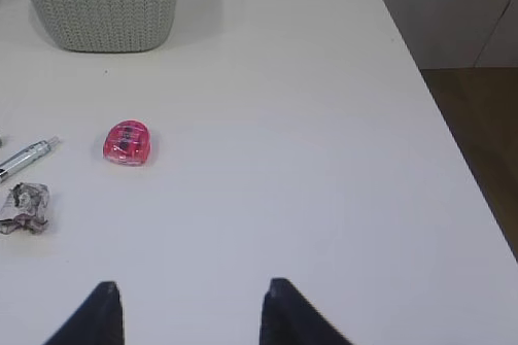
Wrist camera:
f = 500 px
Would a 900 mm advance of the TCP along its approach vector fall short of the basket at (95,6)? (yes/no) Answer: no
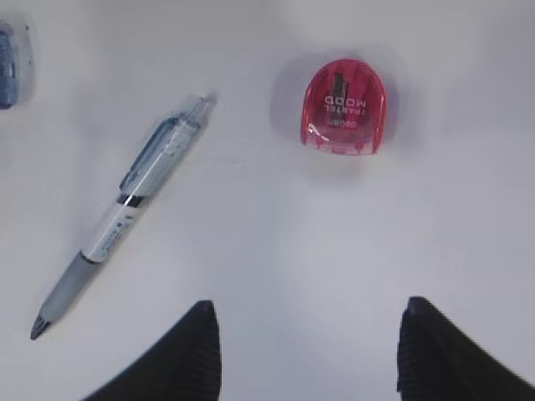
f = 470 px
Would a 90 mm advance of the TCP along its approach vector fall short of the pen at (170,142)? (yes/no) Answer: yes
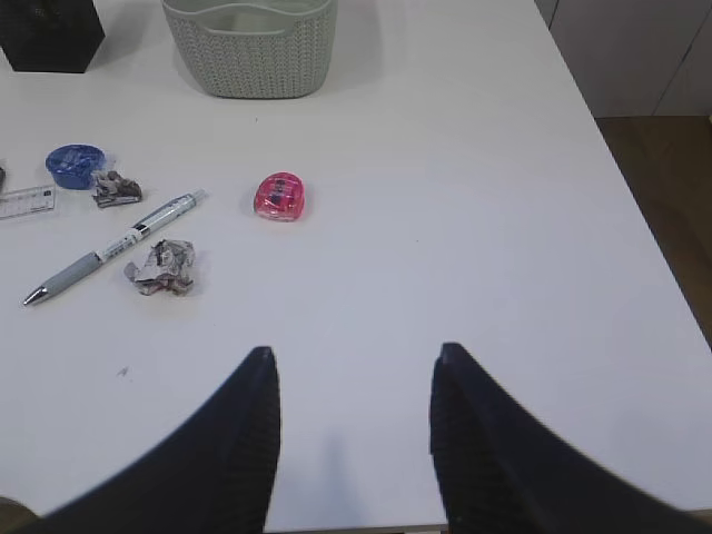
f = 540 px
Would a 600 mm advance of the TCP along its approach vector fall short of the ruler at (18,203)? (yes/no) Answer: no
